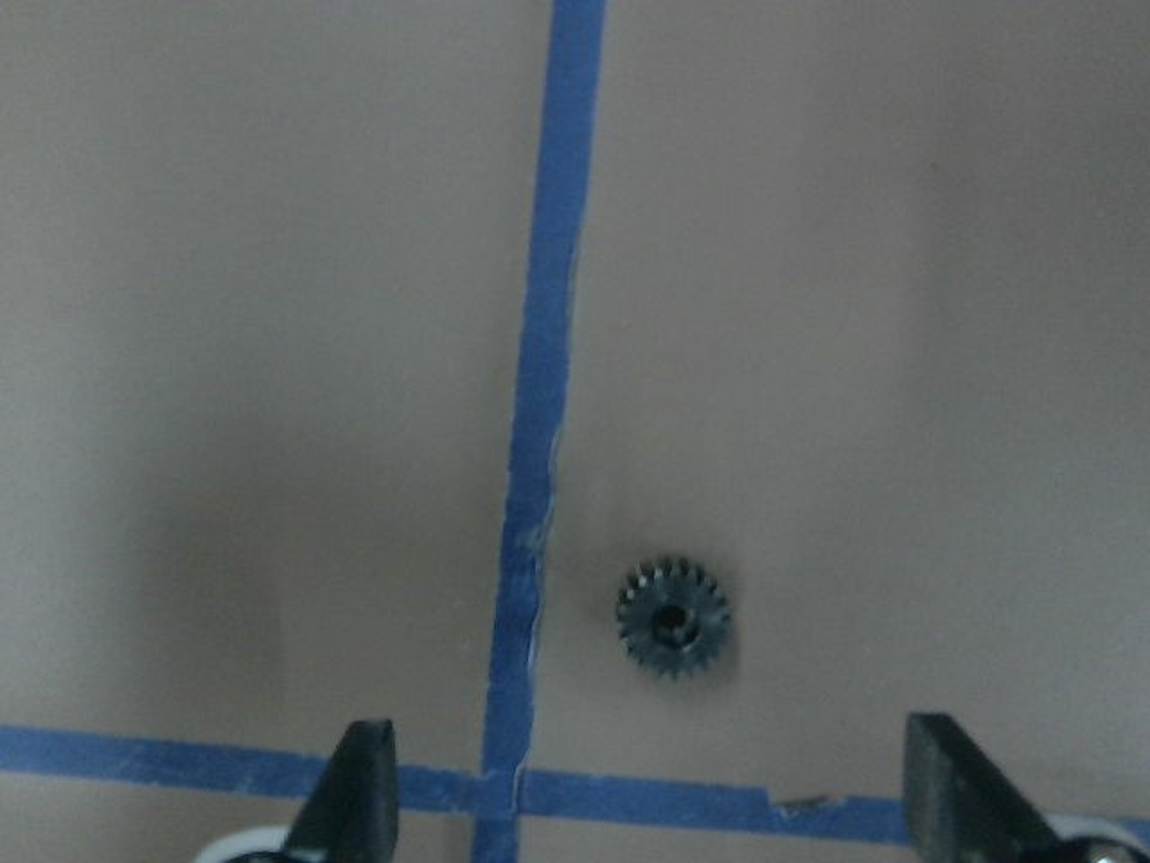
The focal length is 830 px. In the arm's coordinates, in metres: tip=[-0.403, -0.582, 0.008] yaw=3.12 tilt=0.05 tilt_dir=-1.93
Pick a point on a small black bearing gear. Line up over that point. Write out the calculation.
Small black bearing gear: pixel (672, 612)
Where the gripper would land: (640, 712)
Gap right in the image ≈ 0.007 m
Gap up in the image ≈ 0.021 m
Image right, in the arm's axes = (cos(yaw), sin(yaw)) = (cos(3.12), sin(3.12)) = (-1.000, 0.022)
Image up, in the arm's axes = (-sin(yaw), cos(yaw)) = (-0.022, -1.000)
Move = gap right × image right + gap up × image up = 0.007 × (-1.000, 0.022) + 0.021 × (-0.022, -1.000) = (-0.007, -0.021) m
Goal = tip + move = (-0.403, -0.582) + (-0.007, -0.021) = (-0.410, -0.603) m
Distance to move = √((-0.007)² + (-0.021)²) = 0.022 m
Lined up before moving (within 0.02 m)? 0.022 ≥ 0.02, so no
